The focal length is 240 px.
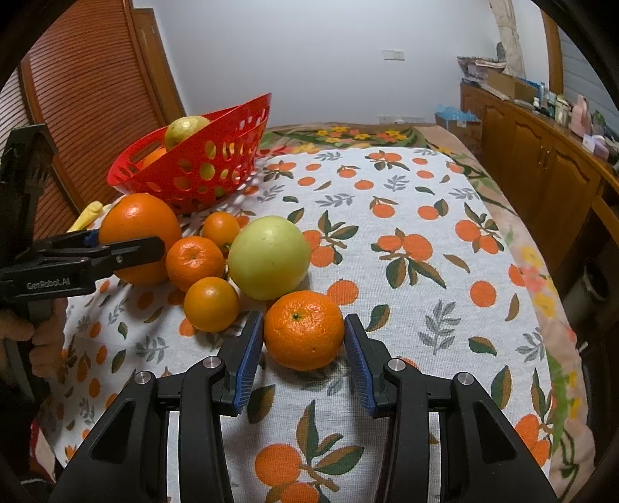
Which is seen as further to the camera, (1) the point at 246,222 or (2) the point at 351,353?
(1) the point at 246,222

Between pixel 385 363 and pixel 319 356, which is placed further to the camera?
pixel 319 356

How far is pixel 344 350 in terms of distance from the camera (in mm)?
128

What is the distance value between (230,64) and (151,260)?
2.223 metres

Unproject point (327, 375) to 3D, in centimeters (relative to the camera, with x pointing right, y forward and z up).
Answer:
(1.3, 12.0, -6.6)

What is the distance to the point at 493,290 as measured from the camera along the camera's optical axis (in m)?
0.126

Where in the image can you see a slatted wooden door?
(77, 89)

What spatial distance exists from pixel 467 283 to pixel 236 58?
2280mm

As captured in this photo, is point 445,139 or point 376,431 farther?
point 445,139

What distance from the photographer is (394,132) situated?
1055mm

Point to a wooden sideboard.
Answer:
(541,162)

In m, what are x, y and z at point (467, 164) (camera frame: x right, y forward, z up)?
(0.657, 0.737, 0.370)

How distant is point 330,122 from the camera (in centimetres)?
124.1

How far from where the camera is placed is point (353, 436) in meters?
0.094

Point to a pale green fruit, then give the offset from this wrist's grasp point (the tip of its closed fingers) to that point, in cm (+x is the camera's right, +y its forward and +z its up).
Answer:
(268, 257), offset (-2.0, 0.3, 3.6)

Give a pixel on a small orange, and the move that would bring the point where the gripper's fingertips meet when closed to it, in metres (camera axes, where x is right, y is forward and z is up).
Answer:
[303, 329], offset (-0.001, -0.022, 0.003)

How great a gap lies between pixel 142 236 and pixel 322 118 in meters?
2.124

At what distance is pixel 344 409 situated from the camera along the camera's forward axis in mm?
105

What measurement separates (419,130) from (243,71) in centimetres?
156.6

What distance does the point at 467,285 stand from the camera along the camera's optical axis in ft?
0.446

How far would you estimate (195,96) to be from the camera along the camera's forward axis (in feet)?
5.692
